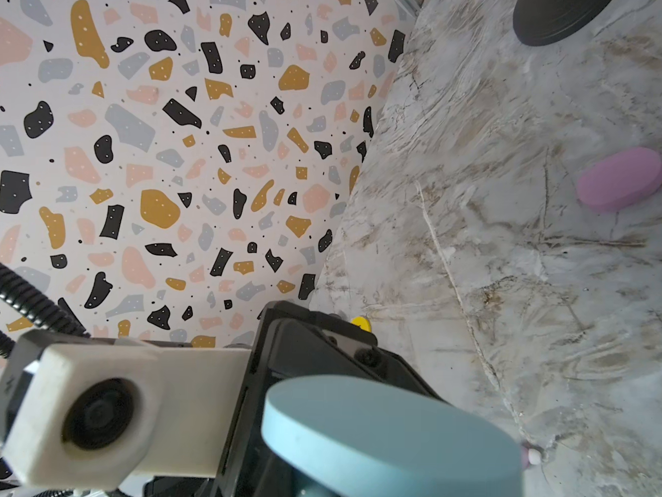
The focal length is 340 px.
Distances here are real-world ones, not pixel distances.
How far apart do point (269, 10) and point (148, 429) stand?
2.110ft

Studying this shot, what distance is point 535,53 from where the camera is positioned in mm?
440

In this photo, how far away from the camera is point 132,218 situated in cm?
54.0

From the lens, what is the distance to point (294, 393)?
7.9cm

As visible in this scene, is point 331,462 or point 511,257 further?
point 511,257

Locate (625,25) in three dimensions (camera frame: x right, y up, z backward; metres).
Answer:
(0.303, 0.212, -0.370)

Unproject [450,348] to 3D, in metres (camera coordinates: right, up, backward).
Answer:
(0.143, -0.112, -0.406)

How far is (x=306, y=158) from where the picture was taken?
2.203 ft

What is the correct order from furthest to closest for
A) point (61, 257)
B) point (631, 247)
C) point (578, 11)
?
point (61, 257), point (578, 11), point (631, 247)

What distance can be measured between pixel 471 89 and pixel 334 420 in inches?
21.23

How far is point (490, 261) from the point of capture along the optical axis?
40.3cm

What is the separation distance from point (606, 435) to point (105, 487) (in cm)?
35.6

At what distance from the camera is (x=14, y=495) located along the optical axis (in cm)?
24.6

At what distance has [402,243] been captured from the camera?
517 mm

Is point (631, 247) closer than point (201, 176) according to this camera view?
Yes

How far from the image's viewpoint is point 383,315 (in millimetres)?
504

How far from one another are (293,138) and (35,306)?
1.865 ft
